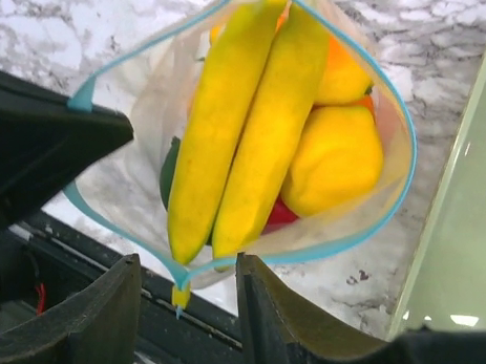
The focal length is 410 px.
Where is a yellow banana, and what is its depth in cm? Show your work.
Location: (298, 56)
Edge pixels: (244, 127), (296, 145)
Size in pixels = √((296 − 244)² + (145 − 127)²) = 55 px
Physical size ≈ 3.3 cm
Distance = focal length × physical size ÷ size in pixels = 410 × 3.3 ÷ 55 = 24.6 cm
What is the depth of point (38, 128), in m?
0.181
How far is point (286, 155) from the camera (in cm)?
25.2
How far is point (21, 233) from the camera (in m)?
0.516
